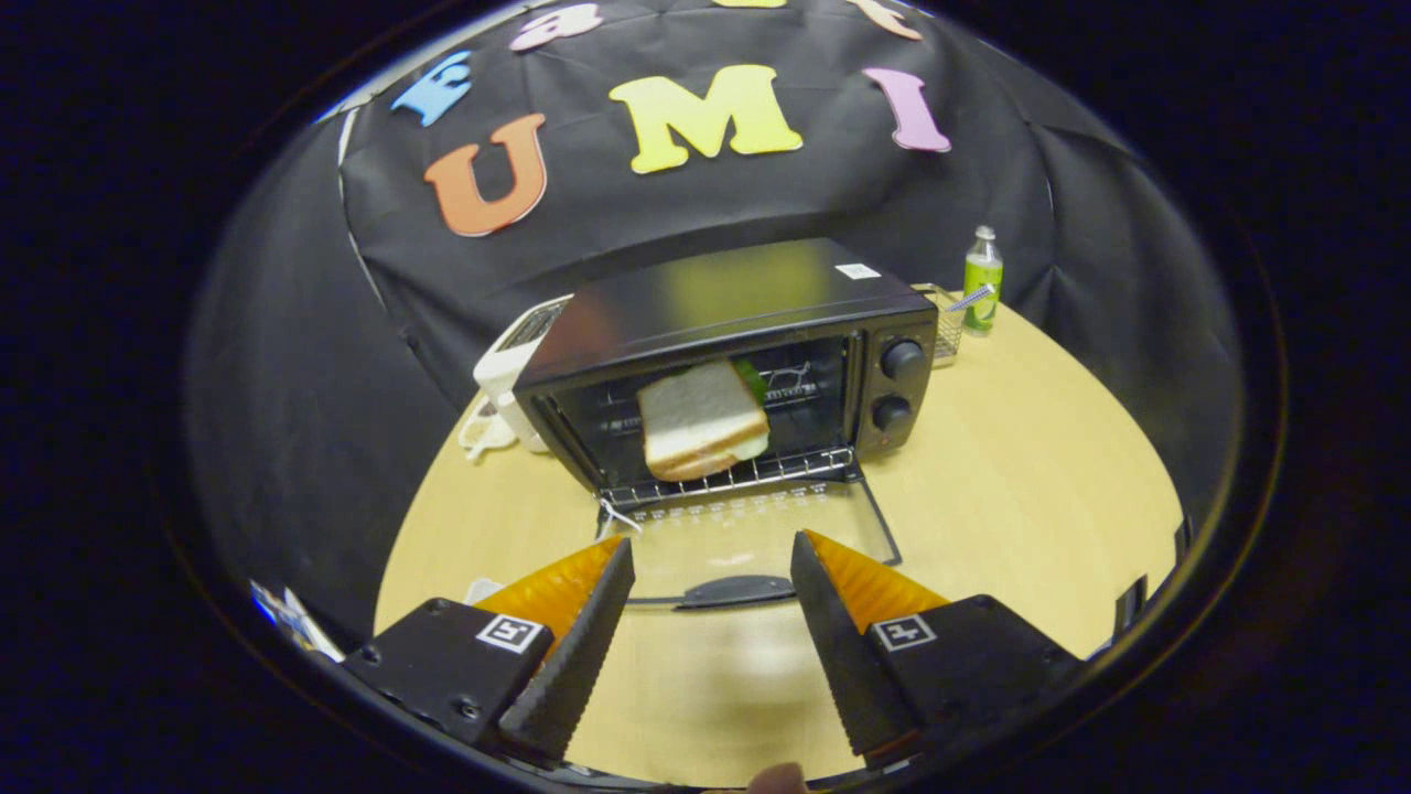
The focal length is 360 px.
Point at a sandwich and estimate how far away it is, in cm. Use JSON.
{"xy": [703, 419], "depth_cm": 28.8}
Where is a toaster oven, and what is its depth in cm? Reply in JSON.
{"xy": [728, 353], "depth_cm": 22.9}
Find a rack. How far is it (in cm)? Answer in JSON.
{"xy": [733, 476], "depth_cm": 31.3}
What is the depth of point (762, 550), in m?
0.27
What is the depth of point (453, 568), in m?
0.29
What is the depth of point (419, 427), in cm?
68.8
